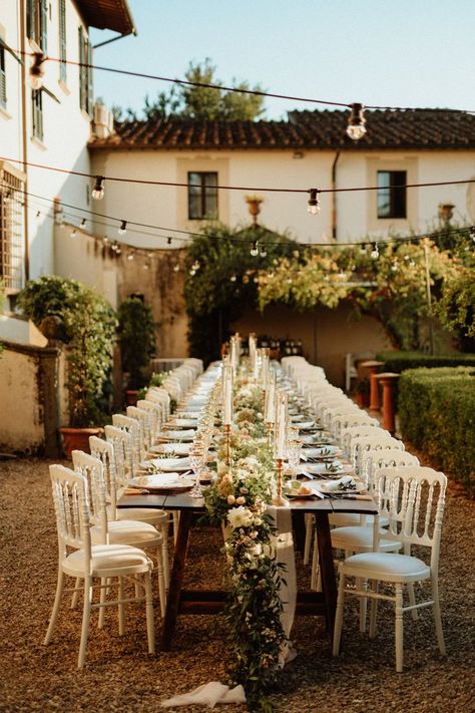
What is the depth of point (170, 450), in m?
7.09
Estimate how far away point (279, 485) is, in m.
5.08
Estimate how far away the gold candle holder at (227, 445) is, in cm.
542.4
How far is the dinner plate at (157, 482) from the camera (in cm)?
571.1
